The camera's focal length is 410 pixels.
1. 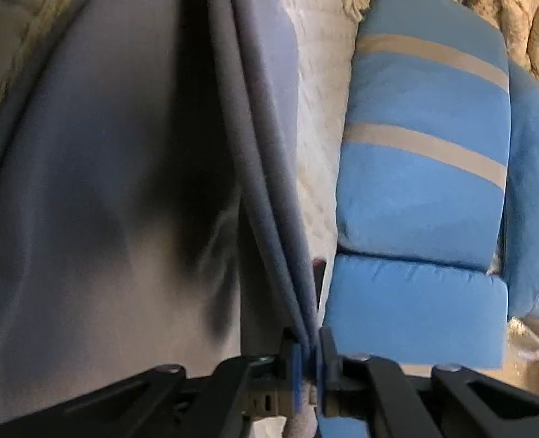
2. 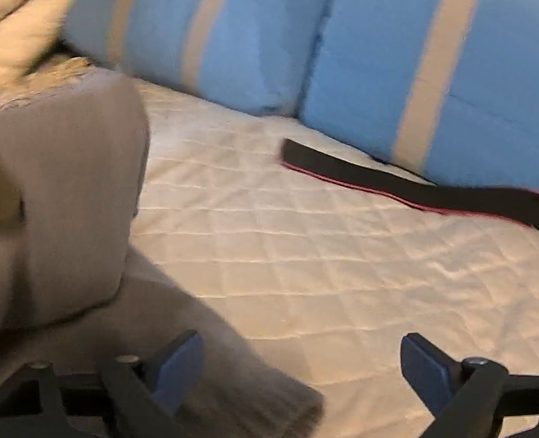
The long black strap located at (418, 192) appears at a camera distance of 0.447m.
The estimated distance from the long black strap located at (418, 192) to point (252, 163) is 0.196m.
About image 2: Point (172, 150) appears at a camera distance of 0.474m.
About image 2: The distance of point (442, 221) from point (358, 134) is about 0.177m.
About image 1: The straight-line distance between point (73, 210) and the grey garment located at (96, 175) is 0.015m.
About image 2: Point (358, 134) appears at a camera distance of 0.528m.
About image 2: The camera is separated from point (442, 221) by 0.411m.
